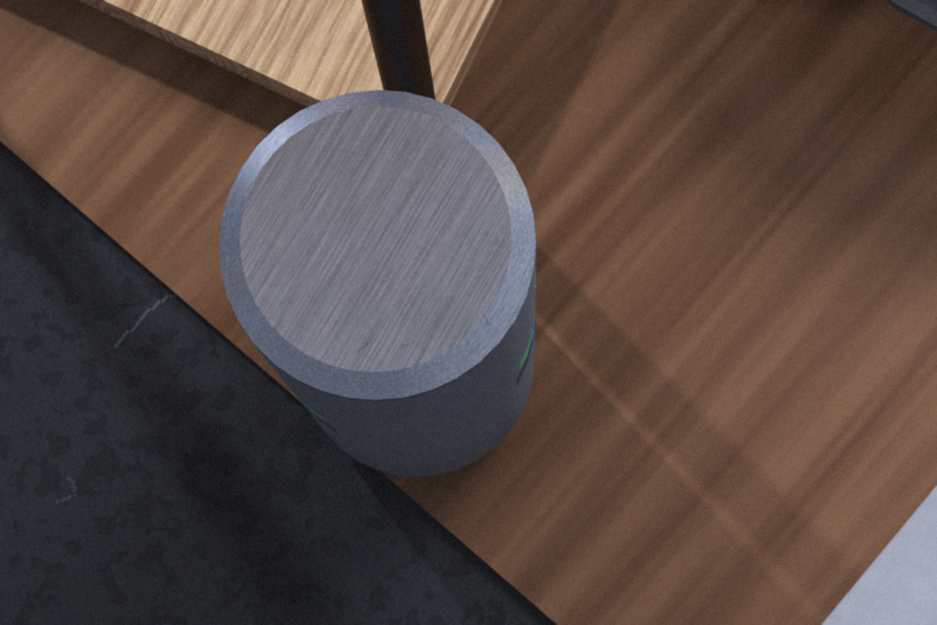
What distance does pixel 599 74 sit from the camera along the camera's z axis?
471 mm

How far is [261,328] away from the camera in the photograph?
1.073ft

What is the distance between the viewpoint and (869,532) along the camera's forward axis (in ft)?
1.48

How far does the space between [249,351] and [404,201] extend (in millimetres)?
141

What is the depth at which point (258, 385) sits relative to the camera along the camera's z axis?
0.46m

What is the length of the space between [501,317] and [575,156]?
0.481 ft

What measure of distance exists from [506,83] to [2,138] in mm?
121

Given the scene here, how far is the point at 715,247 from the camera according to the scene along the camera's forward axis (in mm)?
463

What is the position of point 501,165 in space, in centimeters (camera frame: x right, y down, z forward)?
(0.6, -2.5, 33.1)

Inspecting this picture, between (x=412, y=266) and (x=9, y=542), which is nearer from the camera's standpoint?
(x=412, y=266)

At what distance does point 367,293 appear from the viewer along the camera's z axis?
326 mm

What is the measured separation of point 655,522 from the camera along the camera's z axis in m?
0.45

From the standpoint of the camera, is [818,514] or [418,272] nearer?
[418,272]

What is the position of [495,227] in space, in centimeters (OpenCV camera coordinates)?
(0.4, -1.4, 32.8)

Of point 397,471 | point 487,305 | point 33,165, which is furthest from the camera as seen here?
point 33,165

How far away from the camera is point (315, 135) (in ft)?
1.09

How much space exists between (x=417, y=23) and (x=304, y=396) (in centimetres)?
7.1

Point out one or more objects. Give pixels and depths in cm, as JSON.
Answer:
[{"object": "can", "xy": [388, 277], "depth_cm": 32.7}]
